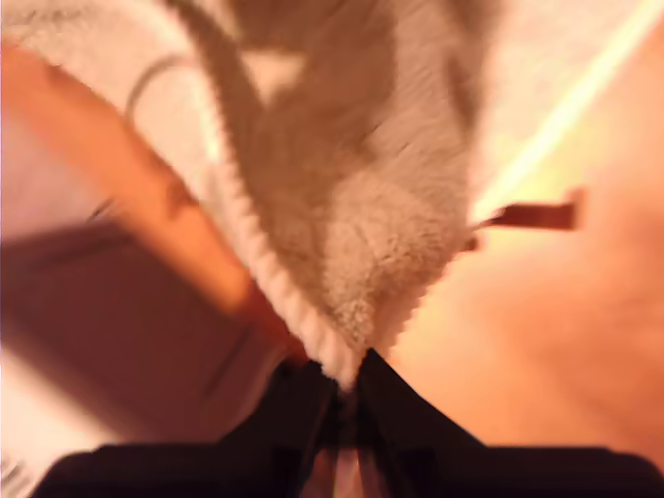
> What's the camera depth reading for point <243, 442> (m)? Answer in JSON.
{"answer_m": 0.078}
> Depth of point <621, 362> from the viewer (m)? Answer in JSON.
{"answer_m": 0.219}
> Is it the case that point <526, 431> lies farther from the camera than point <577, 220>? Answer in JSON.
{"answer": true}
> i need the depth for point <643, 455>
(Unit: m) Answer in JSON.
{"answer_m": 0.229}
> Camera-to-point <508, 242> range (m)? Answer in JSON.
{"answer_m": 0.214}
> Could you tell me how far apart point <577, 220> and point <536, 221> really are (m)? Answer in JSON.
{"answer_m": 0.016}
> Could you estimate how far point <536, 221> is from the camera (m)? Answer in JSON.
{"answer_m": 0.209}
